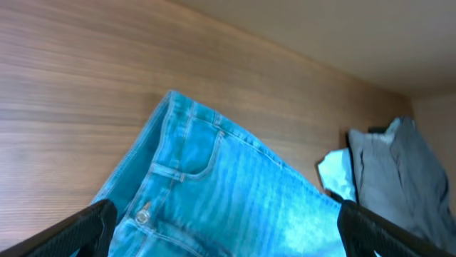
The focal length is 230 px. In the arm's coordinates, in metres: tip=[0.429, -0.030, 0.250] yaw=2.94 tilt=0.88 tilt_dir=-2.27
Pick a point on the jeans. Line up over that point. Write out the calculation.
Jeans: at (213, 186)
Spot straight below the gripper: (131, 201)
Error right in the picture ≈ 0.119 m
Error up in the picture ≈ 0.023 m
Picture right, in the arm's axes = (cos(yaw), sin(yaw)) = (cos(2.94), sin(2.94)) = (-0.980, 0.200)
Picture up, in the arm's axes = (-sin(yaw), cos(yaw)) = (-0.200, -0.980)
Move = error right · picture right + error up · picture up = 0.119 · (-0.980, 0.200) + 0.023 · (-0.200, -0.980) = (-0.121, 0.001) m
New position = tip + move = (0.429, -0.030) + (-0.121, 0.001) = (0.308, -0.029) m
Distance to move = √((-0.121)² + 0.001²) = 0.121 m
Lined up before moving (within 0.02 m)? 0.121 ≥ 0.02, so no
